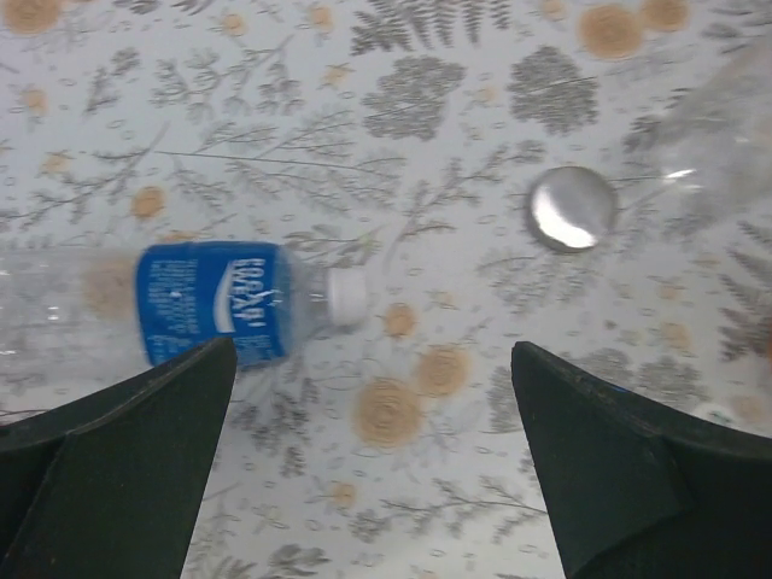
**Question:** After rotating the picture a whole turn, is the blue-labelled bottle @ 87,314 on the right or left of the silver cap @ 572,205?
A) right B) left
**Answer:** B

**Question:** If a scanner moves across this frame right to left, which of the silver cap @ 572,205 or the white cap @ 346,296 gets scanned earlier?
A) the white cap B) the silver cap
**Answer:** B

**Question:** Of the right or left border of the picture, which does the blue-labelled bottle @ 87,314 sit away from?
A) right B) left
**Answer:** A

